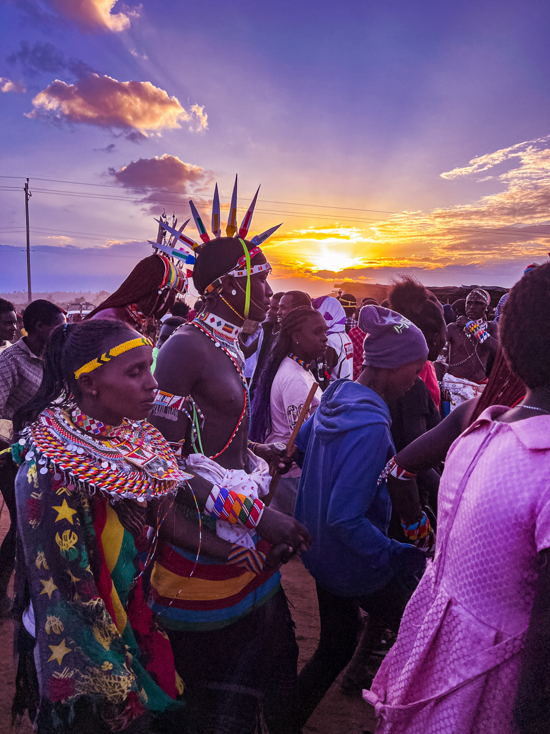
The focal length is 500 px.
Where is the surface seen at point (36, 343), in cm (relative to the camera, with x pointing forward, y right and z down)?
(417, -198, -20)

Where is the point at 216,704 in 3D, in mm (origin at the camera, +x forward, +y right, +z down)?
(2057, -240, 1387)

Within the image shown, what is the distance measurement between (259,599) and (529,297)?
66.8 inches

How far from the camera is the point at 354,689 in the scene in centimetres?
339

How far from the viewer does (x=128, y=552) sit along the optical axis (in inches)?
67.8

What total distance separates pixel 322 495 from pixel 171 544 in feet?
2.52

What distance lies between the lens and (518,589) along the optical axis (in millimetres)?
1173

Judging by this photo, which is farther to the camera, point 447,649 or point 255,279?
point 255,279

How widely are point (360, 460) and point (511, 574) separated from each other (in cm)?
117

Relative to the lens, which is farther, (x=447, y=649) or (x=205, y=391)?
(x=205, y=391)

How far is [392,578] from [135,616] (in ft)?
3.96

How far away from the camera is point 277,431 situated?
4.17m

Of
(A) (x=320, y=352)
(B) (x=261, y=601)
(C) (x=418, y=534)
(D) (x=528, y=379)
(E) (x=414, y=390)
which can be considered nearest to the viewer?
(D) (x=528, y=379)

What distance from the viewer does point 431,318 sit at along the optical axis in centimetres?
448

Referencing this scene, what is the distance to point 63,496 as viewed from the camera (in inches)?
60.6

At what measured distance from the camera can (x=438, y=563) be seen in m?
1.45

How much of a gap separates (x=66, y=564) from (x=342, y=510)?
1.24 m

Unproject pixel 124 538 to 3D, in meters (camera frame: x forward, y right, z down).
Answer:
(1.70, -0.51, 0.58)

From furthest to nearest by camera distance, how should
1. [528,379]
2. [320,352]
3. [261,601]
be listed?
[320,352] → [261,601] → [528,379]

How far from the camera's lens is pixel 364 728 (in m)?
3.11

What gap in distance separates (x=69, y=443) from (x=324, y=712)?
8.99 feet

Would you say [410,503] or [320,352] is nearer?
[410,503]

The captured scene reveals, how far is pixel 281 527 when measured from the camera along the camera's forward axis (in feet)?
6.54
